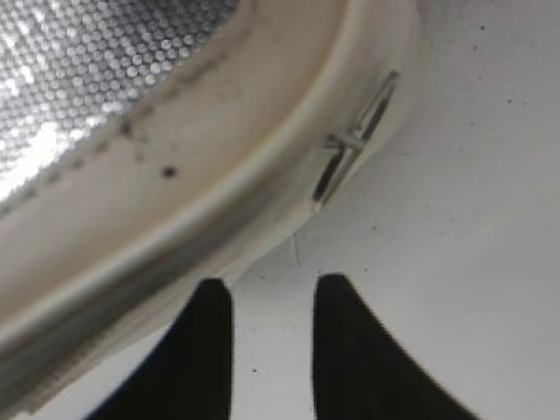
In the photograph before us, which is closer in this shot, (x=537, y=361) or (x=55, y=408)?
(x=537, y=361)

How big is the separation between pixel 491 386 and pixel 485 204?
0.177 feet

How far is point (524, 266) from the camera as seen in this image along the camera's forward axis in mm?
198

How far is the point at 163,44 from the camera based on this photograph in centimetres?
7.6

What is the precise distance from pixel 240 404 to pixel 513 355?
8.7 centimetres

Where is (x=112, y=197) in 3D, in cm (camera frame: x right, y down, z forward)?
(-1.9, -0.1, 7.8)

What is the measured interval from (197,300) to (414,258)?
11.2 centimetres

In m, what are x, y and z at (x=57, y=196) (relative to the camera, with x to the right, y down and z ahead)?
(-0.026, -0.002, 0.080)

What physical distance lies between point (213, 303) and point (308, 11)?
0.053m

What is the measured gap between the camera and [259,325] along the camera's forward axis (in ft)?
0.715

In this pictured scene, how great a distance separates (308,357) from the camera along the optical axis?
0.215 m

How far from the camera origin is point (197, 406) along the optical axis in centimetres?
8.5

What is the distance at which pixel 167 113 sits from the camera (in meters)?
0.076

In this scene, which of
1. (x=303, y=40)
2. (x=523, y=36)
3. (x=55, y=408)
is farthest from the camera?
(x=55, y=408)

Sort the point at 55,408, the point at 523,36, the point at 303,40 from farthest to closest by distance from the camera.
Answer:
the point at 55,408 → the point at 523,36 → the point at 303,40

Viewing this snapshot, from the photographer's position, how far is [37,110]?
8.1 cm

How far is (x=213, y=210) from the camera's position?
0.076 meters

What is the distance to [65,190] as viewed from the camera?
3.13 inches

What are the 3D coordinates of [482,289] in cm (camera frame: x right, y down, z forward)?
(6.0, 2.4, 20.1)

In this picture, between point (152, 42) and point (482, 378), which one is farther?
point (482, 378)

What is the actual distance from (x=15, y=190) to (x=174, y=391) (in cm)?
3.1

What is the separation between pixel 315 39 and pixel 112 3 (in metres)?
0.026

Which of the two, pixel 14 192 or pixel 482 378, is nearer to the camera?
pixel 14 192
